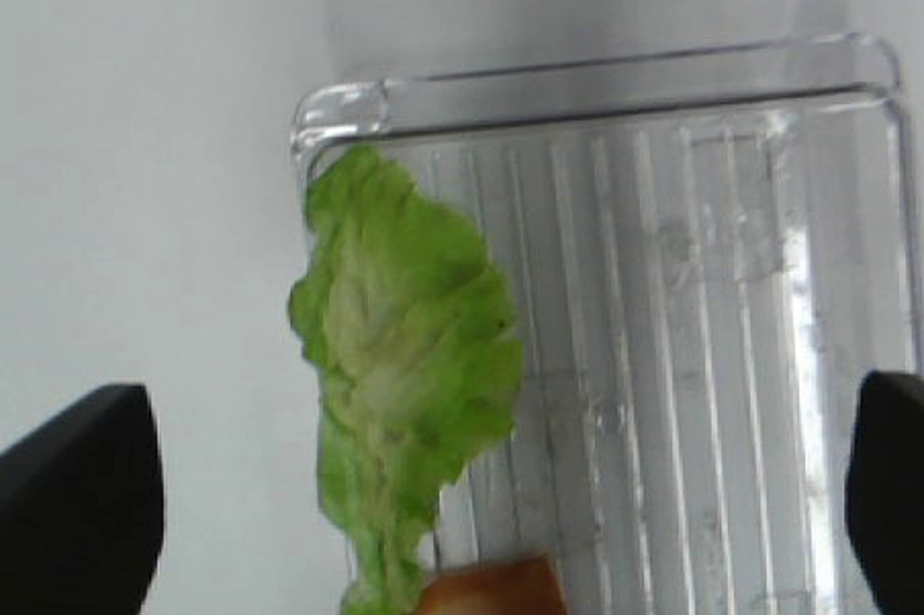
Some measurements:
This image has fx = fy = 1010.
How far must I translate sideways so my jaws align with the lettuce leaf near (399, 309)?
2.4 centimeters left
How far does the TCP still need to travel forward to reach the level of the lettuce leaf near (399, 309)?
approximately 11.9 centimeters
